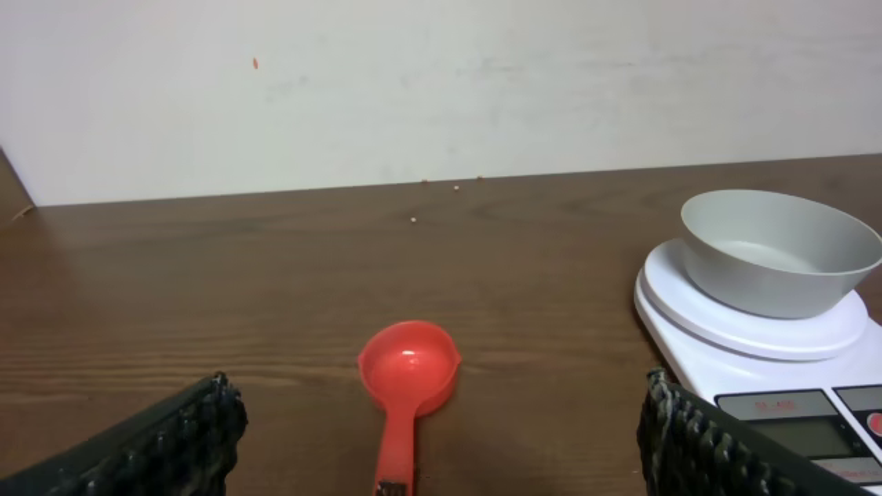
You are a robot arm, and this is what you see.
How far ahead of the fingertips is the scoop at (408, 358), measured along the gripper's pointing direction?
=> 7 inches
State whether the white scale at (788, 372) appears left or right of the gripper.
=> Right
In this wrist-cam shot, is the scoop at (408, 358) on the left or the right side of the fingers?
=> Left
Is the bowl at (779, 255) to your left, gripper-wise?
=> No
Along the approach axis only, how far from the fingertips to the white scale at (788, 372)?
=> 6 inches
Looking down the gripper's axis, how far ahead of the tips is the bowl at (779, 255)?
=> 9 inches
